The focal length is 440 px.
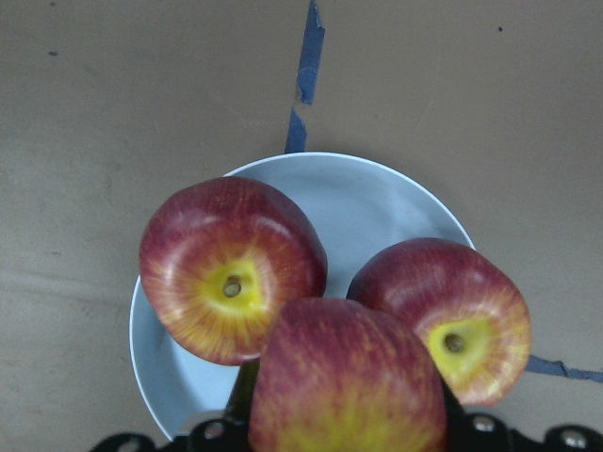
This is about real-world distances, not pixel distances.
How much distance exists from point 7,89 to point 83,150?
0.048 meters

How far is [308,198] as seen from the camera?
22.7cm

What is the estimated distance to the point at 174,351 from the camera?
0.771 ft

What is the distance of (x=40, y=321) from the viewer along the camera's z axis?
236mm

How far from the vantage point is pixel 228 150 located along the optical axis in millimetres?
228

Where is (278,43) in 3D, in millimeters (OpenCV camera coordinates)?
(-13, -93, 223)

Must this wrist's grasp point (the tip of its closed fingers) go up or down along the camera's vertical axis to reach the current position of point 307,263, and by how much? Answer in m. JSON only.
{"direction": "up", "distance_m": 0.043}

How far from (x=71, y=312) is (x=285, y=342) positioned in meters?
0.171

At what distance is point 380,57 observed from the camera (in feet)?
0.740

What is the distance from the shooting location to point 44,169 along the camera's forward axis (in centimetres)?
22.6

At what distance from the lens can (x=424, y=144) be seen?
0.232 m

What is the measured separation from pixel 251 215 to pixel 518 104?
0.160 m

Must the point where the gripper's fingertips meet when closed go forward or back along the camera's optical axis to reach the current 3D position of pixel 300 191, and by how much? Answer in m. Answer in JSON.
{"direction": "forward", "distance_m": 0.064}

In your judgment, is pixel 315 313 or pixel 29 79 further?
pixel 29 79

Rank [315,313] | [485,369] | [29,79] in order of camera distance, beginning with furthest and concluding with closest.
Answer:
[29,79] > [485,369] > [315,313]

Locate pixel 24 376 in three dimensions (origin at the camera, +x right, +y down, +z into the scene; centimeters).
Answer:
(-15.4, 8.3, 24.0)

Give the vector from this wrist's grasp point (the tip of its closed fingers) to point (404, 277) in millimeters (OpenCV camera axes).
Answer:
(29, -37, 17)

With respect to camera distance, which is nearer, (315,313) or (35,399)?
(315,313)

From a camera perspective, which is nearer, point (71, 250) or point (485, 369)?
point (485, 369)

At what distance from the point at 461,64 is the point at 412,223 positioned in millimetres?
86

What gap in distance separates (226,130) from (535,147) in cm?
16.5

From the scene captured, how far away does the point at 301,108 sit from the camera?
22.7 centimetres

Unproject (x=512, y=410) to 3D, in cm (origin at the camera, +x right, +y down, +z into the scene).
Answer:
(12.1, 10.7, 25.3)

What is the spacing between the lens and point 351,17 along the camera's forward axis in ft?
0.730

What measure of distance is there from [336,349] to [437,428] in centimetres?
3.1

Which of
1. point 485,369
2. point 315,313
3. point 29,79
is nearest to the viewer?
point 315,313

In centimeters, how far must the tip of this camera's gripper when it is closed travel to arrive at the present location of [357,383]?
5.9
